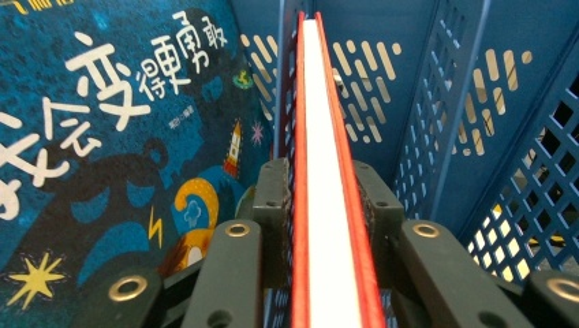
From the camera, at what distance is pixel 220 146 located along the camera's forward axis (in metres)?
0.203

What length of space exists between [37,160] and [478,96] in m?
0.257

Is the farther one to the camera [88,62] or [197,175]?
[197,175]

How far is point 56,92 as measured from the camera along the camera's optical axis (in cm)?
10.9

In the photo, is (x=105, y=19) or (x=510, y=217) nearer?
(x=105, y=19)

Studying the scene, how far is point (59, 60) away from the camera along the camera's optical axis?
110mm

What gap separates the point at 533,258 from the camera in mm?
194

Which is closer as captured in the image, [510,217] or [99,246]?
[99,246]

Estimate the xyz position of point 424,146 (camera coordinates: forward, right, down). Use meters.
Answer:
(0.179, 0.082, -0.010)

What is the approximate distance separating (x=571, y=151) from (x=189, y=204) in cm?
22.6

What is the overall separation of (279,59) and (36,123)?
3.64 inches

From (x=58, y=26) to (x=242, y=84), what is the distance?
0.130m

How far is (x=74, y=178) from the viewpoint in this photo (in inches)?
4.52

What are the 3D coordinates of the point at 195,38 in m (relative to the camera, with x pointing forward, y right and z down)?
(0.179, -0.056, -0.076)

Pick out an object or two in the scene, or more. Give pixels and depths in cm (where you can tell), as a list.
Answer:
- blue illustrated book (116, 137): 13.1 cm
- red book (328, 137)

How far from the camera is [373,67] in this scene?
0.726 ft

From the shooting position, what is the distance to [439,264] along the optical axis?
58 millimetres

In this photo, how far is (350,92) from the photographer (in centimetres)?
23.8
